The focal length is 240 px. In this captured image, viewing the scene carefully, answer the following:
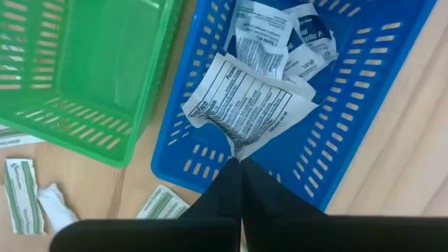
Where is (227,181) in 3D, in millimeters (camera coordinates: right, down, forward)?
(1, 18, 79)

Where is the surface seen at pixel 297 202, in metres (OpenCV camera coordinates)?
(0.020, 0.021, 0.066)

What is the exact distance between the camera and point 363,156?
0.658ft

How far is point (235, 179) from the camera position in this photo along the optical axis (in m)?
0.082

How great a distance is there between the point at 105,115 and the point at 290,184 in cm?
16.2

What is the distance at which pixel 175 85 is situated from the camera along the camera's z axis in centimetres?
13.9

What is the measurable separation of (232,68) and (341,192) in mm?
166

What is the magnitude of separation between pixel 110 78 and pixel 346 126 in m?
0.183

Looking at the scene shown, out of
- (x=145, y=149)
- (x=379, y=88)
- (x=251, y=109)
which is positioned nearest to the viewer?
(x=251, y=109)

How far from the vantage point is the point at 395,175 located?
204 millimetres

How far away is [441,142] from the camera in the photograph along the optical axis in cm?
19.2

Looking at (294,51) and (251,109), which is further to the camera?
(294,51)

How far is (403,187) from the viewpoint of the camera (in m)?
0.206

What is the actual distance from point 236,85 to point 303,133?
11.0cm

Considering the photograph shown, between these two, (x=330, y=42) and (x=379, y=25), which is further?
(x=330, y=42)

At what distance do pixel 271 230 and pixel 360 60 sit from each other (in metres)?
0.140

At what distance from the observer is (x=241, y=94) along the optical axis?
0.105 meters

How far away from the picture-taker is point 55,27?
184mm

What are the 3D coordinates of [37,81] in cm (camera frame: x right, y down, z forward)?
(-14.9, -3.5, 18.7)

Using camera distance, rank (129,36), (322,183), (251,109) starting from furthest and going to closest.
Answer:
1. (129,36)
2. (322,183)
3. (251,109)

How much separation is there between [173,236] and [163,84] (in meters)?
0.174

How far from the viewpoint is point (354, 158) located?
0.200 m

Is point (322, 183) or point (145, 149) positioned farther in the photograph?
point (145, 149)
